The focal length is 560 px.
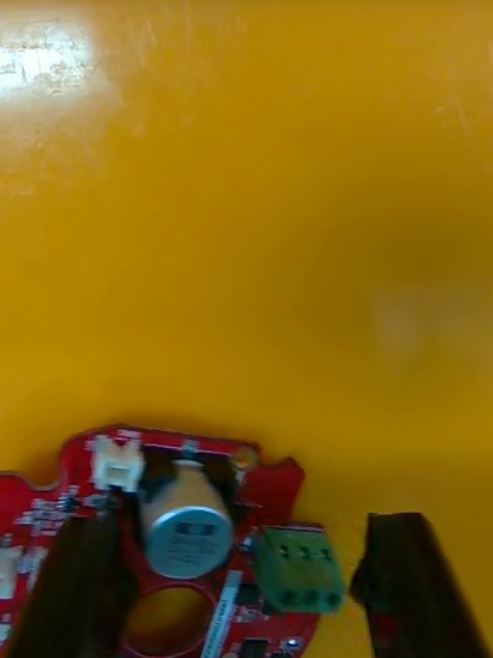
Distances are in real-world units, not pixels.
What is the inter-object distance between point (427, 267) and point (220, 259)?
4.4 cm

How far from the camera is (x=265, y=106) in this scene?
0.102 m

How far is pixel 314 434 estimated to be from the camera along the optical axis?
0.126 m

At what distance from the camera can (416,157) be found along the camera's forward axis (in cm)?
10.7

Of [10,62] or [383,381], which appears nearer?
[10,62]

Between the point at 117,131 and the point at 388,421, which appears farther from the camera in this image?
the point at 388,421

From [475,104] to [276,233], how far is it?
0.154ft

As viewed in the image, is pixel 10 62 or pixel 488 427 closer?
pixel 10 62

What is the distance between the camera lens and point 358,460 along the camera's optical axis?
0.425ft

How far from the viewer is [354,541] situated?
0.137 metres

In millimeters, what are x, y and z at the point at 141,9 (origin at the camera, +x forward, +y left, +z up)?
(94, 19, 57)

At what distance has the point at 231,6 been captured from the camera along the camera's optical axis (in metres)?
0.095

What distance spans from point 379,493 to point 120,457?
6.1 centimetres

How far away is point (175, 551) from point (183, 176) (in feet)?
0.235

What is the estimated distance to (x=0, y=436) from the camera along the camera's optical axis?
4.68 inches

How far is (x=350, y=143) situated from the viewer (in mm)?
105

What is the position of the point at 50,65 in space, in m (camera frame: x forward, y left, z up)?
(0.095, 0.035, 0.047)

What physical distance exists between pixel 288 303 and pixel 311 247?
13mm

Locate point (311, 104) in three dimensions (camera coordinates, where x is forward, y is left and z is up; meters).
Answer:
(0.102, -0.013, 0.043)

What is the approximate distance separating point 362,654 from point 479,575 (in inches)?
1.42

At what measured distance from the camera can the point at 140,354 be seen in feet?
0.380
